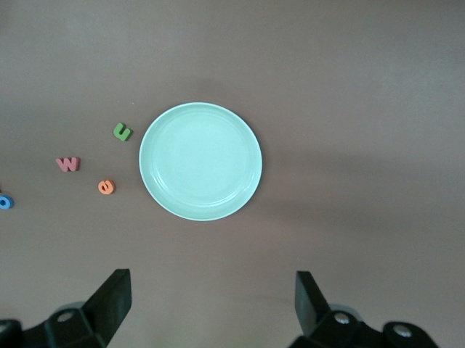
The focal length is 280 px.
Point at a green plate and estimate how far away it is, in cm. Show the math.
Location: (201, 160)
Endpoints: (139, 161), (261, 161)
Apparent size = 261 − 139 = 122 px
Actual size ≈ 19.8 cm
Depth = focal length × actual size ÷ apparent size = 280 × 19.8 ÷ 122 = 45.4 cm
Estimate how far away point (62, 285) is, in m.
0.564
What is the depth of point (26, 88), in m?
0.452
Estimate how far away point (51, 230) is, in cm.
52.7
